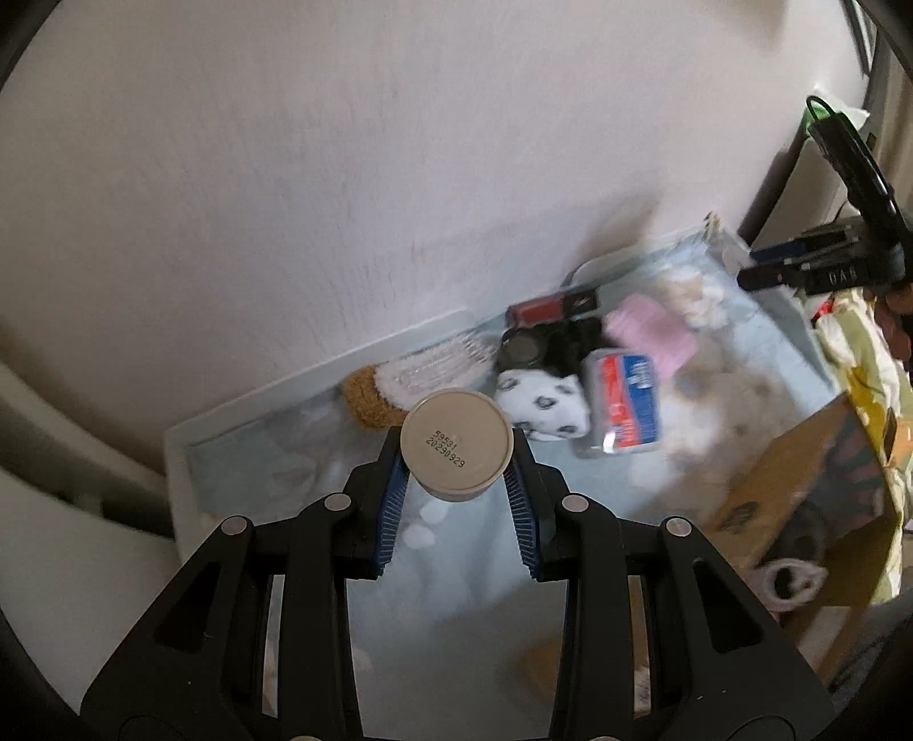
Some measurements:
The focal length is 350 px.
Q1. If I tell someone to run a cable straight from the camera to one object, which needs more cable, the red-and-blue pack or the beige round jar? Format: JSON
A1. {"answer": "the red-and-blue pack"}

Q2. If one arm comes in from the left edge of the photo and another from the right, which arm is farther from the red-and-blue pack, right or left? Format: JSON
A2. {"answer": "left"}

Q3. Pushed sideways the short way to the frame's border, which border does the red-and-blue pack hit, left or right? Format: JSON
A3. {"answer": "right"}

